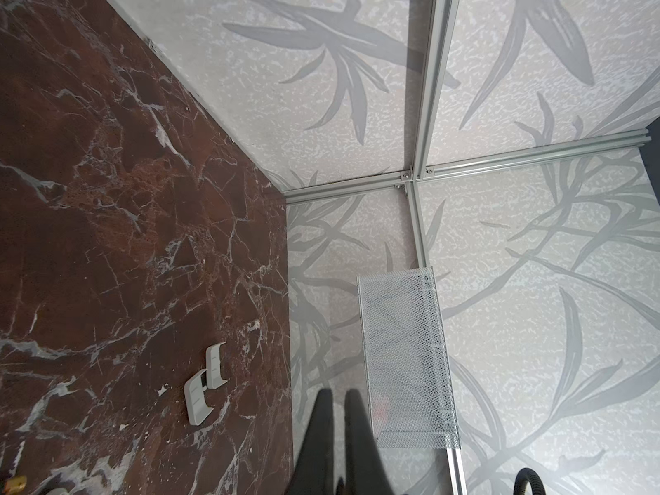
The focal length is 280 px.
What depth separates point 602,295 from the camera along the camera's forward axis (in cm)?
62.8

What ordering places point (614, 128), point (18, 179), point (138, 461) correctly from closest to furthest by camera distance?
point (18, 179) < point (138, 461) < point (614, 128)

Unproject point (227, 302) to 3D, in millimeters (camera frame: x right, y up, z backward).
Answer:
(-170, -86, -474)

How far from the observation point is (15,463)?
0.204 m

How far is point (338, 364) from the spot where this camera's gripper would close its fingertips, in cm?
68.2

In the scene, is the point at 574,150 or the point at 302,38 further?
the point at 574,150

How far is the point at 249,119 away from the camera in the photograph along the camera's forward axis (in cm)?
55.8

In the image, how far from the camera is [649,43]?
444mm

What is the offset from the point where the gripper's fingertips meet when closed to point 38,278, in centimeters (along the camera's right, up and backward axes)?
(-23.2, 2.8, -13.5)

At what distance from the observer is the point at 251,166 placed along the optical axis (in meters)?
0.613

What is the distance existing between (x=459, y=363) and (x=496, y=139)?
1.728 ft

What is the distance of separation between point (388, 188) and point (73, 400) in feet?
2.414

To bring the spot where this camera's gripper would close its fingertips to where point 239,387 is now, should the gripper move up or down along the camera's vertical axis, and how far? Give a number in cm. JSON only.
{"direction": "down", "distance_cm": 17.2}

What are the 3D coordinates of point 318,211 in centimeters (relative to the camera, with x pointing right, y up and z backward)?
(-3.2, 10.0, -83.7)

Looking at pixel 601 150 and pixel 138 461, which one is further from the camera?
pixel 601 150

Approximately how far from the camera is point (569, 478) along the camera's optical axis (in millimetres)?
572

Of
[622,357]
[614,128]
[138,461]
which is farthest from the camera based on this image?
[614,128]

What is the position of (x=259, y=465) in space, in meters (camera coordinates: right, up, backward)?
(-0.127, -0.371, -0.511)

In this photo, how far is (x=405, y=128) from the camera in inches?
24.30

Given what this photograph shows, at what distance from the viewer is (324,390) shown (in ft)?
0.301

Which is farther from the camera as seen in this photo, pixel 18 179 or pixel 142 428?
pixel 142 428

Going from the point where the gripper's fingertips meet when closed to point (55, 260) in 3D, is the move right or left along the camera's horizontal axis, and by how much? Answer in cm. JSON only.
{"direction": "left", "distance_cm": 23.1}

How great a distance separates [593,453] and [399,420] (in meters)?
0.415

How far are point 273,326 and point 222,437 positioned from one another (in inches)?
9.34

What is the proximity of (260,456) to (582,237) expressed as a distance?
33.89 inches

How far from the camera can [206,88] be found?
1.580ft

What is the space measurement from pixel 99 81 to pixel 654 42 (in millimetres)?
818
